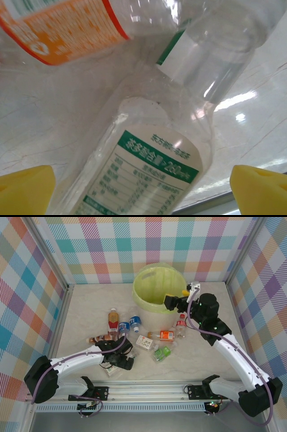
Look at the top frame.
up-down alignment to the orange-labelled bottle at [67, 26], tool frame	up 7.1cm
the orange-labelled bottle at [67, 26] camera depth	6.3cm
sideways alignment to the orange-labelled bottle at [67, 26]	left 2.7cm
